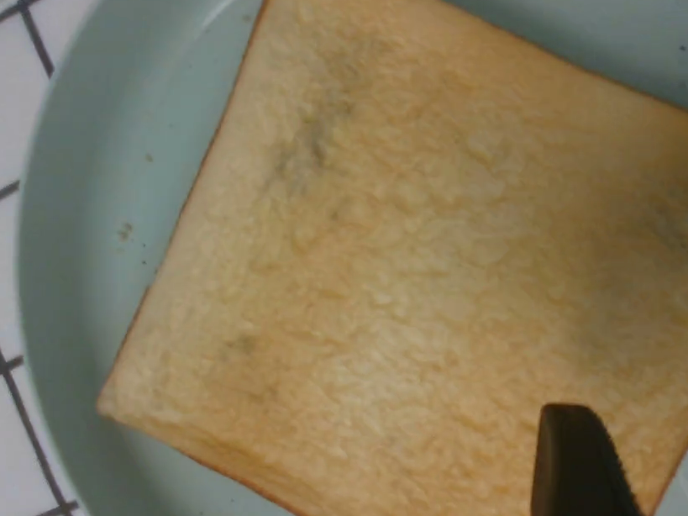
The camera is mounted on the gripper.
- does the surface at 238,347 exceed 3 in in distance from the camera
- Yes.
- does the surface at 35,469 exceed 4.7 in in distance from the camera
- Yes.
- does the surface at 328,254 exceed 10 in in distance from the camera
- No.
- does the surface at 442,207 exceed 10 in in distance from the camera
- No.
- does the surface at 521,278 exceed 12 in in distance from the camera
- No.
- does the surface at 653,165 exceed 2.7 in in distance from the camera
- Yes.
